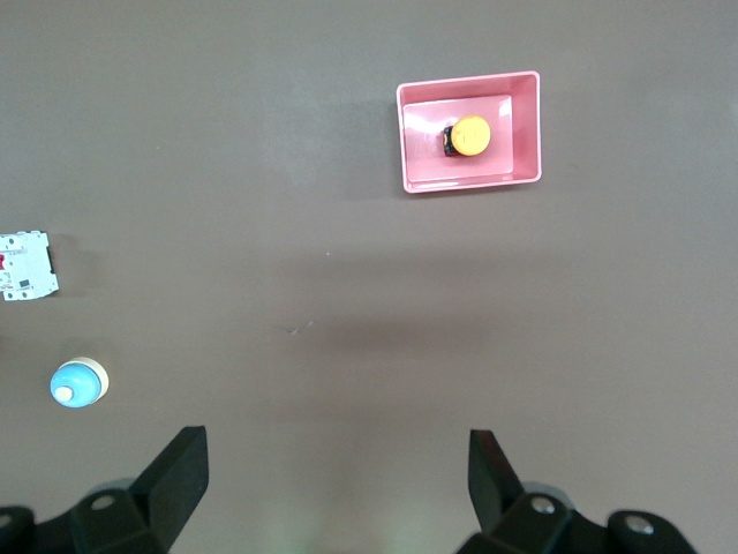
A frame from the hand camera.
What's the along-axis gap between the gripper tips and the yellow cap?
(a) 423 mm
(b) 301 mm
(b) 301 mm

Compute the x-y correction (tool frame, no approach) needed to point the gripper at the yellow cap.
(a) left: 111 mm, down: 171 mm
(b) right: 111 mm, down: 171 mm
(c) right: 111 mm, up: 171 mm
(d) left: 111 mm, up: 171 mm
(c) right: 111 mm, up: 171 mm

